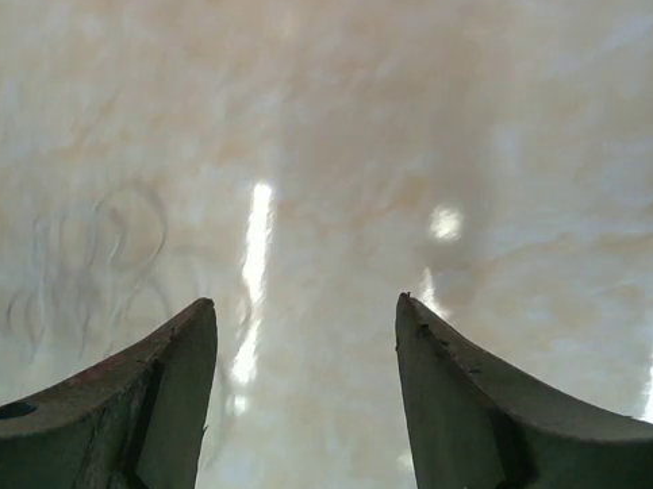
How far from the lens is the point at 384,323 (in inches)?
11.22

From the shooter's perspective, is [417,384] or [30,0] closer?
[417,384]

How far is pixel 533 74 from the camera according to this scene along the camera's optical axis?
24.9 cm

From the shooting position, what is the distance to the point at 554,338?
253 mm

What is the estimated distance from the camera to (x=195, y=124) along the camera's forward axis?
1.058 feet

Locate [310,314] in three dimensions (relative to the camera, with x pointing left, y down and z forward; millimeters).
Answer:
(9, 39, 301)

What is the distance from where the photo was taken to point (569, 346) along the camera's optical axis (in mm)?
251

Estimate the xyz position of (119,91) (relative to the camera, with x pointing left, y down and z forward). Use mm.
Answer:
(136, -101, 343)

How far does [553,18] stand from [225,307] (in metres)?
0.234

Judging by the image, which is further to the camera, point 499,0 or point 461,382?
point 499,0

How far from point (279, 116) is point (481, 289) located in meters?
0.146

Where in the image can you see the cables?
(92,262)

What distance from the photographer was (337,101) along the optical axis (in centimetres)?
28.7

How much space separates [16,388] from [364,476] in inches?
10.94

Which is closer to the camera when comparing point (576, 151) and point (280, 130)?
point (576, 151)

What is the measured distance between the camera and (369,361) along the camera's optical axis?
29.0cm

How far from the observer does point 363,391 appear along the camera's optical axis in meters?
0.292

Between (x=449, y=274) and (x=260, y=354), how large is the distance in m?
0.122
